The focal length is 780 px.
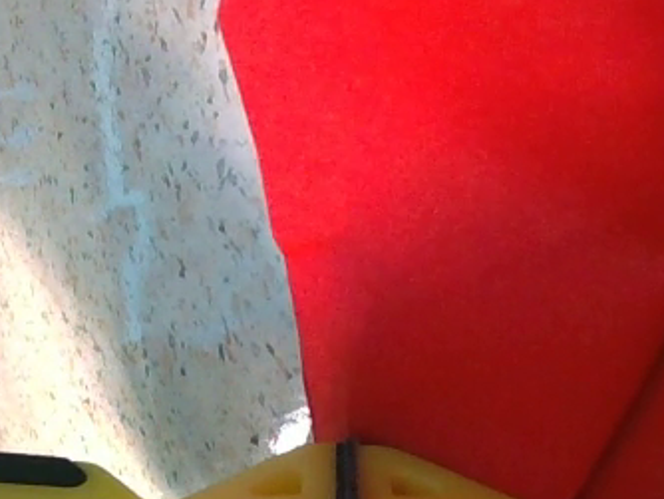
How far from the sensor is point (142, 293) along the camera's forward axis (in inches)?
6.25

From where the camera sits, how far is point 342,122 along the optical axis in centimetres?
8.4

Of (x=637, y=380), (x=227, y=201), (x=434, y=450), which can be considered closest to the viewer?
(x=637, y=380)

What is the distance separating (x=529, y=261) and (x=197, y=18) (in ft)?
0.233

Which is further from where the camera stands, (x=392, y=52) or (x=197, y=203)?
(x=197, y=203)

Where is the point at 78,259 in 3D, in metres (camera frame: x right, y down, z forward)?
(-0.062, 0.002, 0.191)

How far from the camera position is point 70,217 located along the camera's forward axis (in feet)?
0.620

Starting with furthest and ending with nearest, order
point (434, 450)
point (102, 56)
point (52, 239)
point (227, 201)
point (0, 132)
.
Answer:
point (0, 132) > point (52, 239) > point (102, 56) > point (227, 201) > point (434, 450)

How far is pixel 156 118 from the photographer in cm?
13.6

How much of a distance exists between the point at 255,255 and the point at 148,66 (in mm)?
43

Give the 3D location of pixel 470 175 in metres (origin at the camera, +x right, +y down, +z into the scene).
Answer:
(0.013, -0.007, 0.071)

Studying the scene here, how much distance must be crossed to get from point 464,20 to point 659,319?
3.0 centimetres

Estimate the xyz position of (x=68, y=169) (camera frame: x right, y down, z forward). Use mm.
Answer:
(-62, -19, 183)

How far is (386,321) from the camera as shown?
8.4cm

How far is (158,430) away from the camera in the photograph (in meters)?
0.167

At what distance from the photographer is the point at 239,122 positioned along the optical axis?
0.112 m

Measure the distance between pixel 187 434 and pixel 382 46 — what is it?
0.100 metres

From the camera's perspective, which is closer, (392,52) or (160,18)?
(392,52)

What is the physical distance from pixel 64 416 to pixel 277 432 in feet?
0.431

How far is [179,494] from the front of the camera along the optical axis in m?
0.164

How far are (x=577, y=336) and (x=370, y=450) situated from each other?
3.1 centimetres

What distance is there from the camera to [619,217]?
6.0 centimetres

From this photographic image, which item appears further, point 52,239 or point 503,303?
point 52,239
